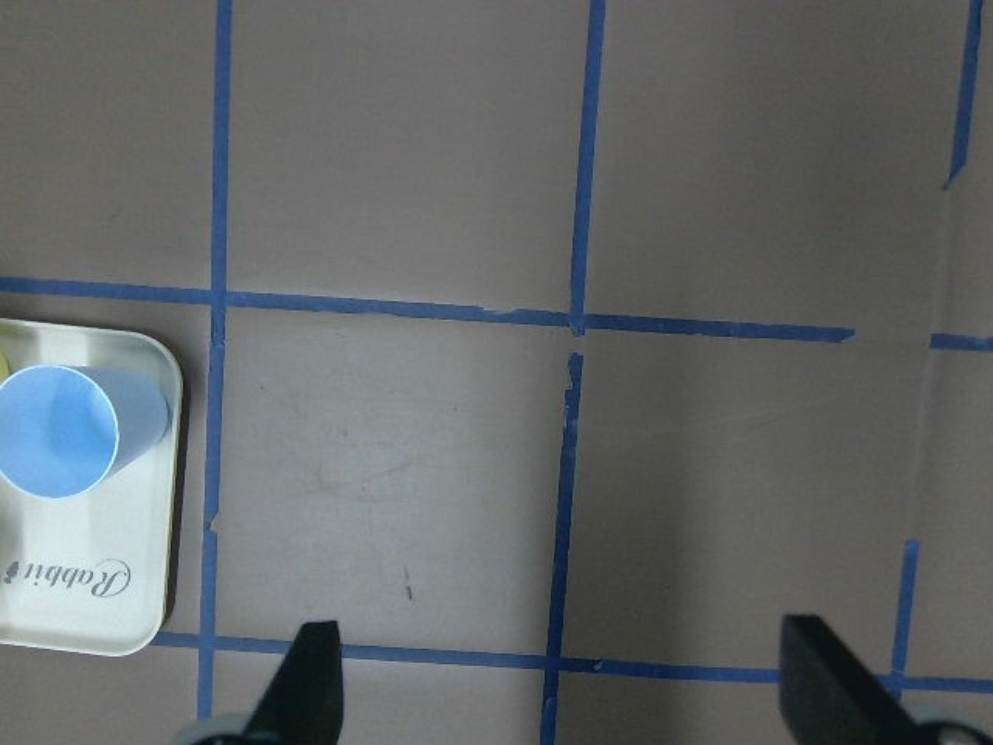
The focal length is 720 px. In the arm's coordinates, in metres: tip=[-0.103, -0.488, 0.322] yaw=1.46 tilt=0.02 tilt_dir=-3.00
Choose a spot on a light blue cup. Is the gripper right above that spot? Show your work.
Light blue cup: at (73, 422)
Where the gripper would land: (522, 419)
Error right in the picture ≈ -0.292 m
Error up in the picture ≈ 0.003 m
Picture right, in the arm's axes = (cos(yaw), sin(yaw)) = (cos(1.46), sin(1.46)) = (0.111, 0.994)
Picture up, in the arm's axes = (-sin(yaw), cos(yaw)) = (-0.994, 0.111)
Move = error right × picture right + error up × picture up = -0.292 × (0.111, 0.994) + 0.003 × (-0.994, 0.111) = (-0.035, -0.290) m
New position = tip + move = (-0.103, -0.488) + (-0.035, -0.290) = (-0.138, -0.778) m
Length of the move = √((-0.035)² + (-0.290)²) = 0.292 m
Lined up (within 0.02 m)? 0.292 ≥ 0.02, so no
